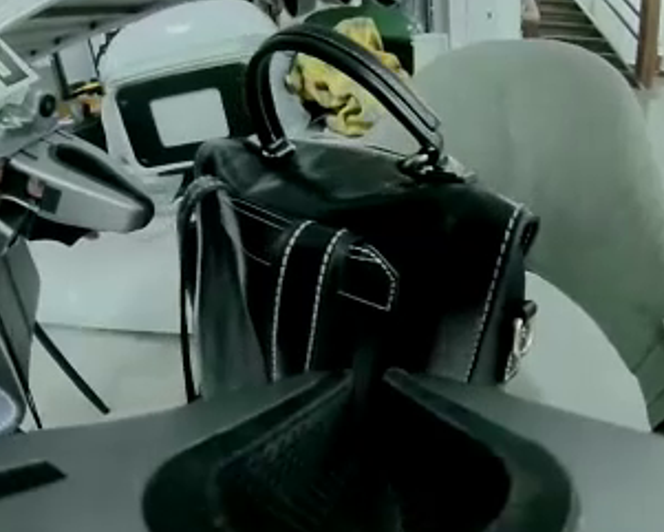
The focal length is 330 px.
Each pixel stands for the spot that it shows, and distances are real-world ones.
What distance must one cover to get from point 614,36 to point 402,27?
4009 millimetres

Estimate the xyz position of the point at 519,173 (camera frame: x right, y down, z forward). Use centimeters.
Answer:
(21.8, -10.4, 34.0)

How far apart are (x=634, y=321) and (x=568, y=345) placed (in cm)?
9.5

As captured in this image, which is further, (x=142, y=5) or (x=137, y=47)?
(x=142, y=5)

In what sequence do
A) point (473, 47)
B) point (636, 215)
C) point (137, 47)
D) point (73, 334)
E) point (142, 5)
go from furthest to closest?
point (142, 5), point (73, 334), point (137, 47), point (473, 47), point (636, 215)

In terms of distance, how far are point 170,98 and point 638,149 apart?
0.606 meters

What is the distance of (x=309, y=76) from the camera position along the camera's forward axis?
54.7 cm

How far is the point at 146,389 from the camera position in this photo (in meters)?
0.411

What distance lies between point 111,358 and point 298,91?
0.542m

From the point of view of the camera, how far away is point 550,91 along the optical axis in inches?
10.97

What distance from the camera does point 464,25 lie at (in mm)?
406

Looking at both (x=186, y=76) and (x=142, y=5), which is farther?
(x=142, y=5)

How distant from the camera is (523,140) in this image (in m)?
0.320

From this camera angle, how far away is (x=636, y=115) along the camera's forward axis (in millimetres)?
214

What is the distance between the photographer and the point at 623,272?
24.7 centimetres

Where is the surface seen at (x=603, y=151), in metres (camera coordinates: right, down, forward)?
(0.260, -0.102, 0.246)

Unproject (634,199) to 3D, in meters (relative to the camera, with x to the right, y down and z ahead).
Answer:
(0.270, -0.050, 0.225)

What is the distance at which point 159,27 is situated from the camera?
1.329ft

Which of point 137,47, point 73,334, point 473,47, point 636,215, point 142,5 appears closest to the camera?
point 636,215

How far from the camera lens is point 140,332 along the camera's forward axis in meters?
0.458

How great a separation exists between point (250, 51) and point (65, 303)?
20.18 inches

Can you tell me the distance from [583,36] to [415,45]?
3967mm

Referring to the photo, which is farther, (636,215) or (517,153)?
(517,153)
